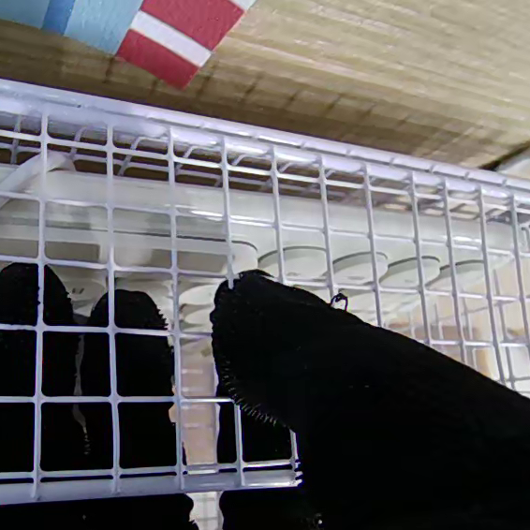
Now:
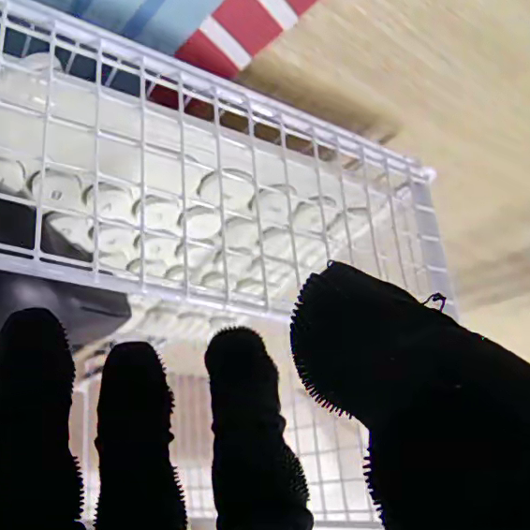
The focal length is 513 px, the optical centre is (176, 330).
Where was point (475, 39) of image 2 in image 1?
out of view
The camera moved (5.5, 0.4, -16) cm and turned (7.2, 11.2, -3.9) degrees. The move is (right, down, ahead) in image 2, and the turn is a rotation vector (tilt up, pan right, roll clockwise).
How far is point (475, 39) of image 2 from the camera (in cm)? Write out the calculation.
Same point in image 1: out of view, so can't triangulate
Depth ≈ 17.3 cm
